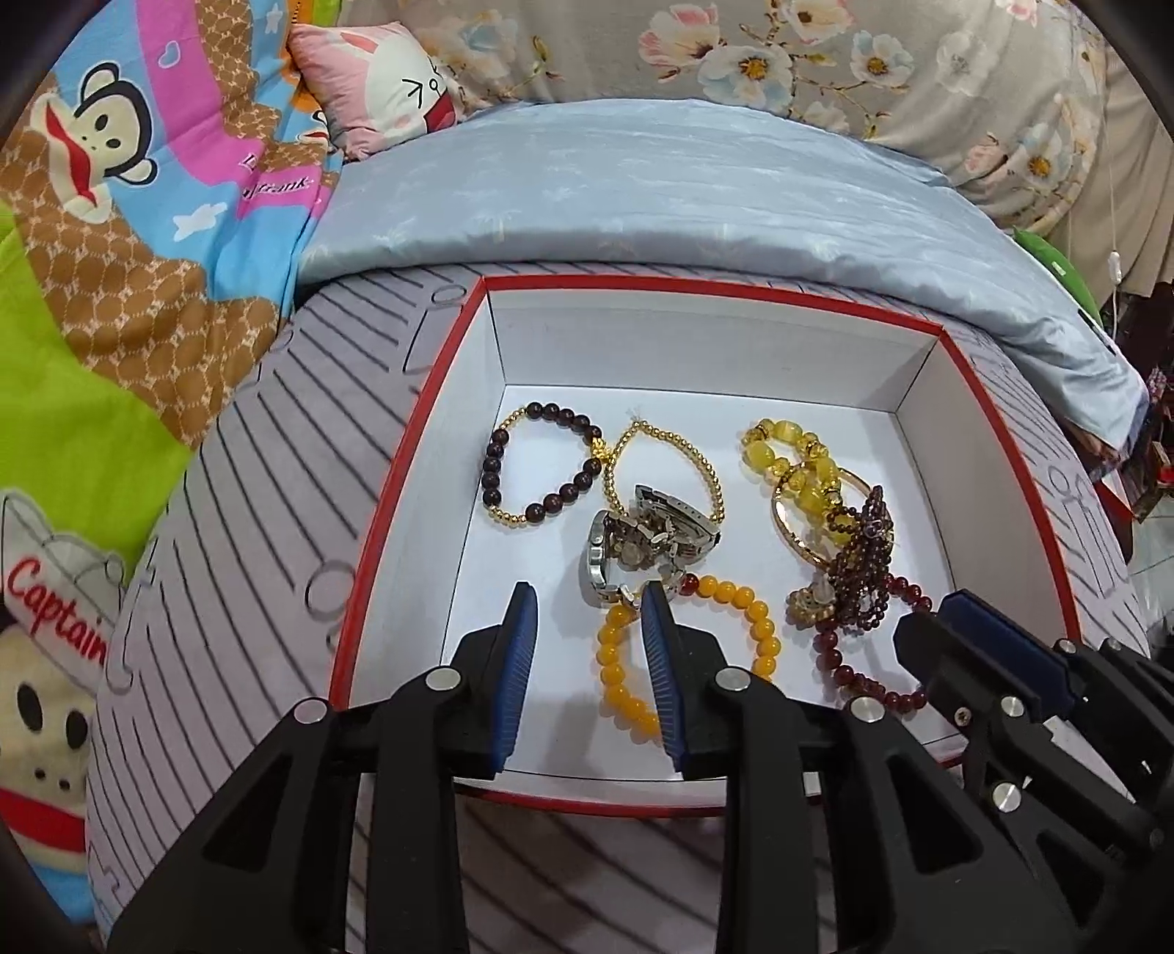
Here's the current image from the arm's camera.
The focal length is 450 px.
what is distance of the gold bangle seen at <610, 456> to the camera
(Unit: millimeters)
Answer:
around 195 mm
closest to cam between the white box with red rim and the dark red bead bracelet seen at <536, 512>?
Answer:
the dark red bead bracelet
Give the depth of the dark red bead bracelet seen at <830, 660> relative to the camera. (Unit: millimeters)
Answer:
around 139 mm
